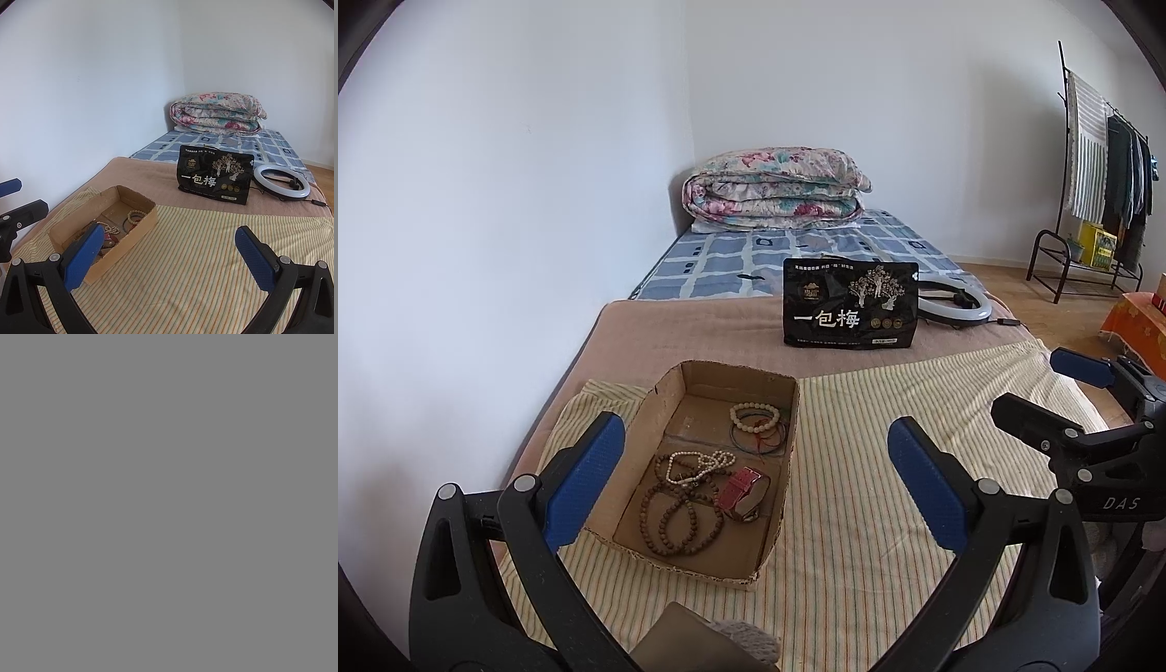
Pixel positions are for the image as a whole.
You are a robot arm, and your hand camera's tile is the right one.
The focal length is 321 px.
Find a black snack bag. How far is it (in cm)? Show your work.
Pixel: (850, 305)
Edge pixels: (848, 349), (852, 259)
Size in the image = √((852 - 848)² + (349 - 259)²) = 90 px
Physical size ≈ 15.0 cm
Depth = focal length × physical size / size in the image = 321 × 15.0 / 90 = 53.5 cm
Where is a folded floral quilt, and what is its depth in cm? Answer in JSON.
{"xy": [773, 189], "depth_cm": 114.5}
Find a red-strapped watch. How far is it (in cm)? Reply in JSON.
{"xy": [743, 489], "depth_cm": 26.7}
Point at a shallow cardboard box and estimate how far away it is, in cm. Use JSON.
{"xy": [669, 393], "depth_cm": 40.7}
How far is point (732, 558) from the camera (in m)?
0.249
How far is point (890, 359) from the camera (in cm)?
50.7
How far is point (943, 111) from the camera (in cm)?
125.7
